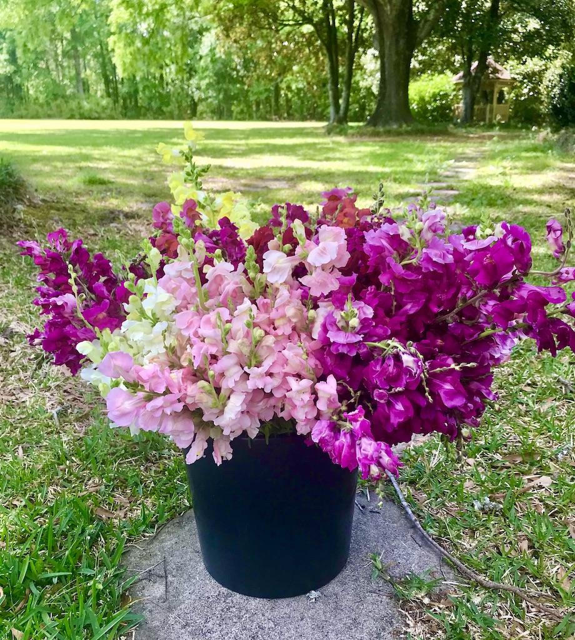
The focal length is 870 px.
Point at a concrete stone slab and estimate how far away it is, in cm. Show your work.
Location: (287, 618)
Edges: (133, 597), (448, 575)
Apparent span = sqrt((448 - 133)**2 + (597 - 575)**2) = 316 px
Actual span ~ 48.0 cm
Distance from the camera = focal length * actual span / apparent span = 870 * 48.0 / 316 = 132.2 cm
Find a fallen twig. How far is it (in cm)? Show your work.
Location: (468, 569)
Edges: (386, 472), (561, 618)
Apparent span = sqrt((561 - 386)**2 + (618 - 472)**2) = 228 px
Actual span ~ 35.5 cm
Distance from the camera = focal length * actual span / apparent span = 870 * 35.5 / 228 = 135.5 cm
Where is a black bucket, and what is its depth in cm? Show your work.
Location: (273, 515)
Edges: (186, 465), (347, 555)
Apparent span = sqrt((347 - 186)**2 + (555 - 465)**2) = 184 px
Actual span ~ 26.8 cm
Distance from the camera = focal length * actual span / apparent span = 870 * 26.8 / 184 = 126.7 cm
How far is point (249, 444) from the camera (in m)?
1.186
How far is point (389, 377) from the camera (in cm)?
102.7
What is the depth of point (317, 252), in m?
1.074
